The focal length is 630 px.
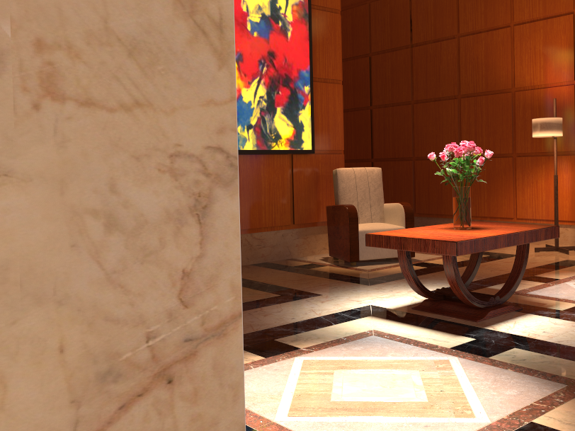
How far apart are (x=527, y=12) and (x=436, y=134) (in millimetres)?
1963

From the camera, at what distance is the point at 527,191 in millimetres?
7503

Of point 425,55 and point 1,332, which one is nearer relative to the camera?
point 1,332

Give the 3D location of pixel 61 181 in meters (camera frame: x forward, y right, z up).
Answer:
(0.52, -0.18, 0.03)

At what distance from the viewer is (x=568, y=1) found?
6918 mm

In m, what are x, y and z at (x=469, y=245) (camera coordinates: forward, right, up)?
(3.61, 1.06, -0.17)

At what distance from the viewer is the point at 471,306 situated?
13.3ft

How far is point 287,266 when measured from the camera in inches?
247

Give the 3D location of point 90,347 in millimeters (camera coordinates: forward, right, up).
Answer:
(541, -165, -111)

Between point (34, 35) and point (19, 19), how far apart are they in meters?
0.02

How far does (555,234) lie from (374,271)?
1933 millimetres

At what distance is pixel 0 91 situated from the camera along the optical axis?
1.59ft

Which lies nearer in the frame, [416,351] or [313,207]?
[416,351]

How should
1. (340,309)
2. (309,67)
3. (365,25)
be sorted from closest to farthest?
(340,309) < (309,67) < (365,25)

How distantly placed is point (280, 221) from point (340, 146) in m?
1.20

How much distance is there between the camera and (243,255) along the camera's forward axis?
6.41 m

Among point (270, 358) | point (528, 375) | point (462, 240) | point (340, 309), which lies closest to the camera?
point (528, 375)

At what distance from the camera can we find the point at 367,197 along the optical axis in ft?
21.7

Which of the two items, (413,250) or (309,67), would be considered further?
(309,67)

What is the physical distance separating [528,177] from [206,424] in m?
7.51

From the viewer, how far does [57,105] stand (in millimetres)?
514

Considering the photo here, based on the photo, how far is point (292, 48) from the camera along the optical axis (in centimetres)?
656

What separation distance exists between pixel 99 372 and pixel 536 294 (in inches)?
178
